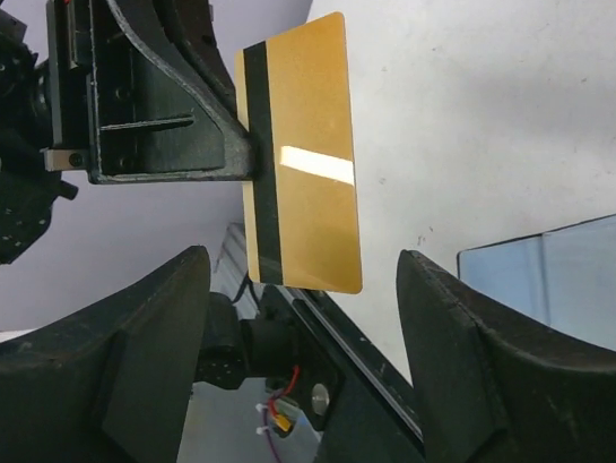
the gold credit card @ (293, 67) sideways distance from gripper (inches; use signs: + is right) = -0.1
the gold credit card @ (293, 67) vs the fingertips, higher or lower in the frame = higher
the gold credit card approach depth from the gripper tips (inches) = 2.1
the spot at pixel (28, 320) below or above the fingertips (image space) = below
